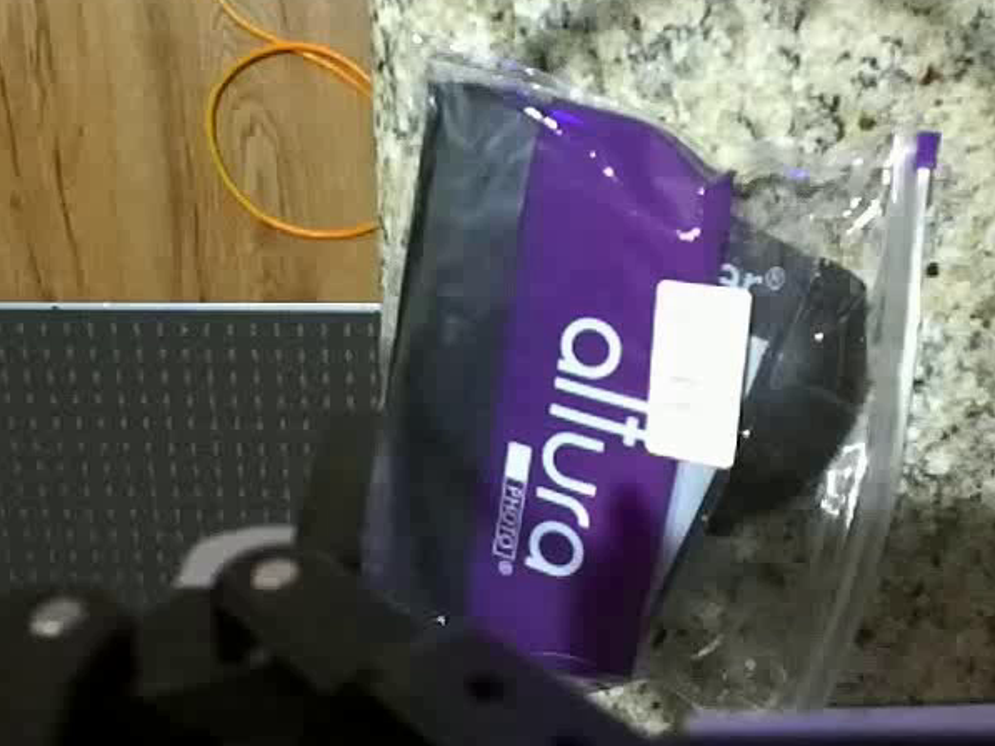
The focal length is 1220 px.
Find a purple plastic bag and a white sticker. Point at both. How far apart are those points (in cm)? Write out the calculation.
Purple plastic bag: pixel (609, 403), depth ≈ 35.1 cm
White sticker: pixel (700, 375), depth ≈ 33.9 cm
Difference across the image ≈ 2.6 cm
Depth difference = 35.1 - 33.9 = 1.2 cm
Distance = √(difference across the image² + depth difference²) = √(2.6² + 1.2²) = 2.9 cm
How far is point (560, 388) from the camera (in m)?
0.35
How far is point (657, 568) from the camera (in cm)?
36.1
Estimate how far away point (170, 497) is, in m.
1.35
